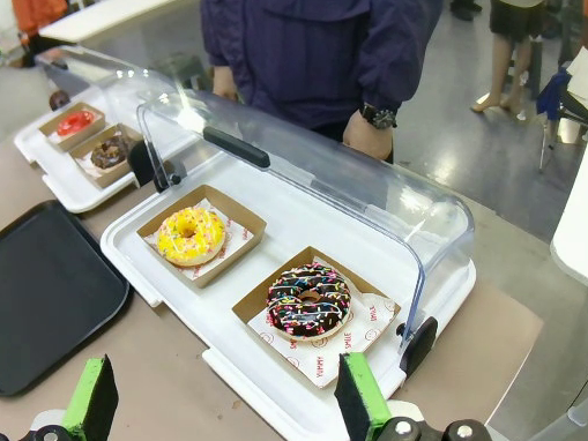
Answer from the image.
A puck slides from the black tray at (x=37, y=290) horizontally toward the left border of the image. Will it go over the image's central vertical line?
No.
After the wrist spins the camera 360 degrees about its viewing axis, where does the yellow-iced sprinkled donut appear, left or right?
Left.
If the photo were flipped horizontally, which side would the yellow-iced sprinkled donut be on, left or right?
Right.
